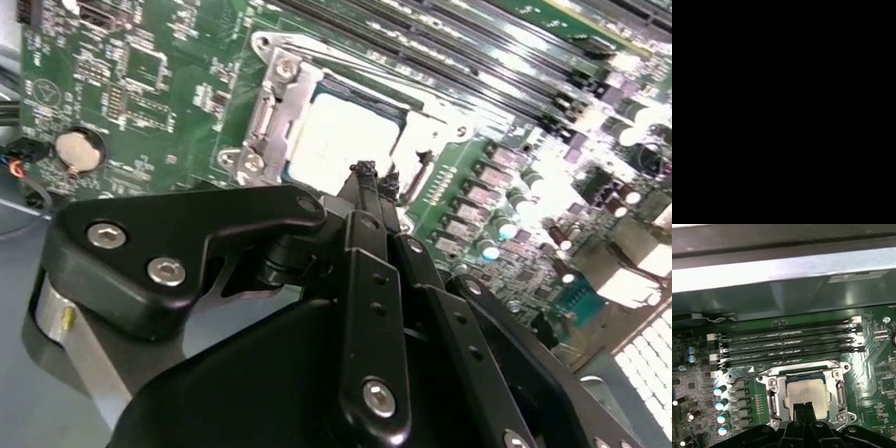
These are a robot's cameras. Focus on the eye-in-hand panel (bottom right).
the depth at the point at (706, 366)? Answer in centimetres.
That's 20.5 cm.

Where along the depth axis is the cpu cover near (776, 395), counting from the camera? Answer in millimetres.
The depth is 196 mm.

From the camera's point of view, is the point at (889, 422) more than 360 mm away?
No

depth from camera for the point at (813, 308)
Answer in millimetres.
Estimated at 186 mm.

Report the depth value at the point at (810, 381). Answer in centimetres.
Around 19.4 cm.

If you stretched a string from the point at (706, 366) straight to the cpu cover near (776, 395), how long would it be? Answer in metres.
That's roughly 0.082 m.

